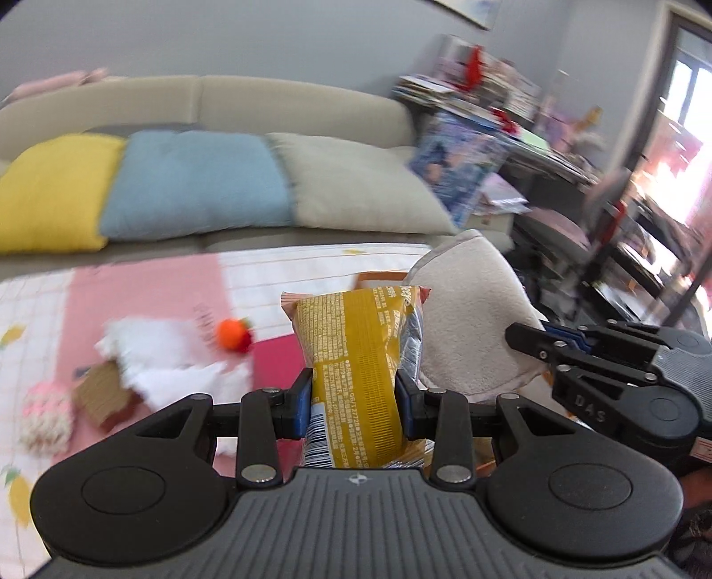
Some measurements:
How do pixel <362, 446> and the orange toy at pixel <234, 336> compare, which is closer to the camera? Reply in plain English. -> Checking pixel <362, 446> against the orange toy at pixel <234, 336>, the one with less depth is pixel <362, 446>.
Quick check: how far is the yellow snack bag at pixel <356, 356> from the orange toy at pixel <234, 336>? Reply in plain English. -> The distance from the yellow snack bag at pixel <356, 356> to the orange toy at pixel <234, 336> is 12.9 in.
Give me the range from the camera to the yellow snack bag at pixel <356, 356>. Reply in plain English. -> The distance between the camera and the yellow snack bag at pixel <356, 356> comes out to 5.1 in.
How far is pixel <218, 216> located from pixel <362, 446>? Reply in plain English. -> The vector from pixel <218, 216> to pixel <362, 446> has a length of 23.3 in.
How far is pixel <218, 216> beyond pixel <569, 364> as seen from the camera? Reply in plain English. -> Relative to the camera, pixel <218, 216> is deeper than pixel <569, 364> by 17.5 in.
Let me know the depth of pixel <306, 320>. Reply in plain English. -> Along the camera's viewing axis, pixel <306, 320> is 5.8 in out.
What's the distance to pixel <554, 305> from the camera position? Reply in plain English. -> The range from the camera to pixel <554, 305> is 57.6 in.
